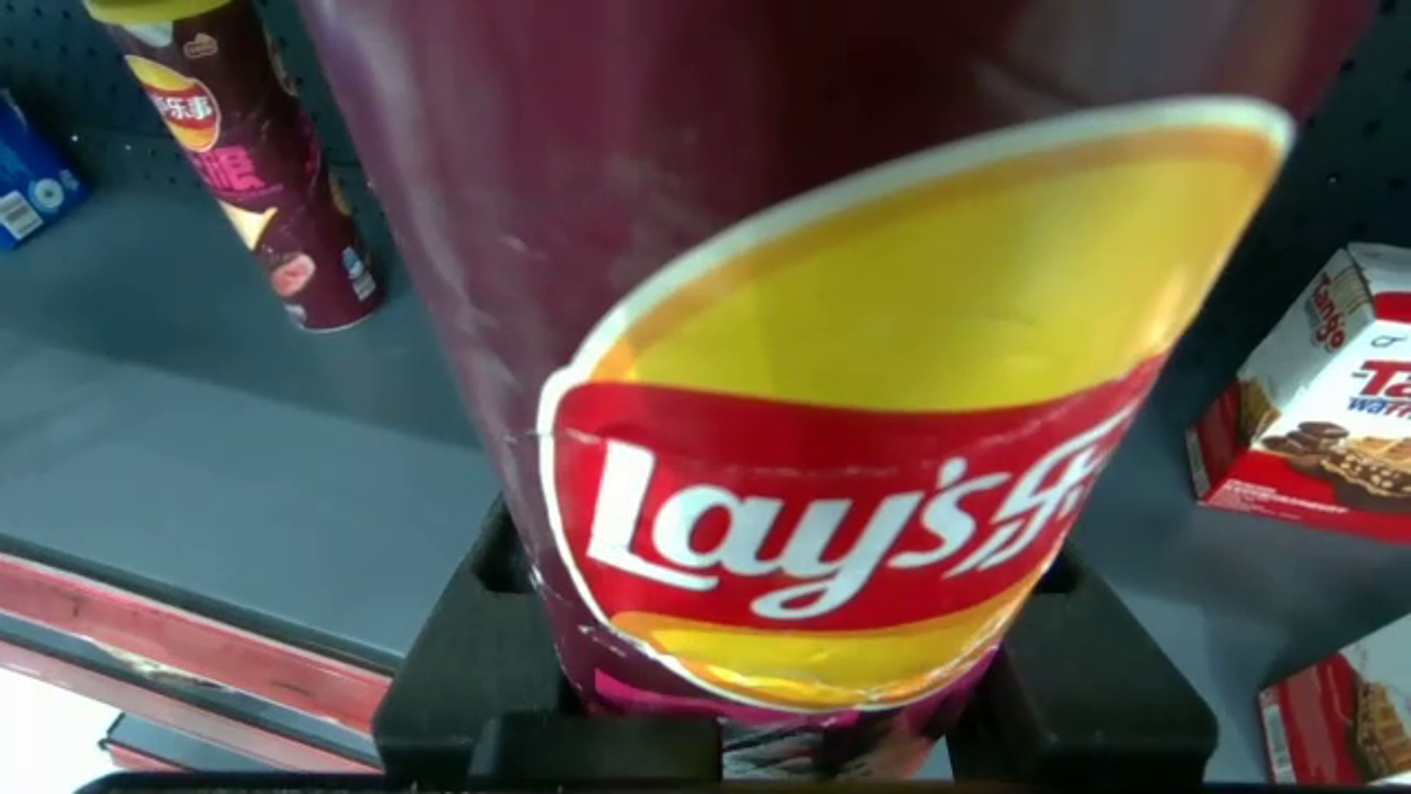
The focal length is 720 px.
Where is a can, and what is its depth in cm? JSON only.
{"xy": [203, 58], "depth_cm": 32.7}
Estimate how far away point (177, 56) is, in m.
0.32
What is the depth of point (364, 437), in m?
0.39
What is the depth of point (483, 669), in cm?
7.5
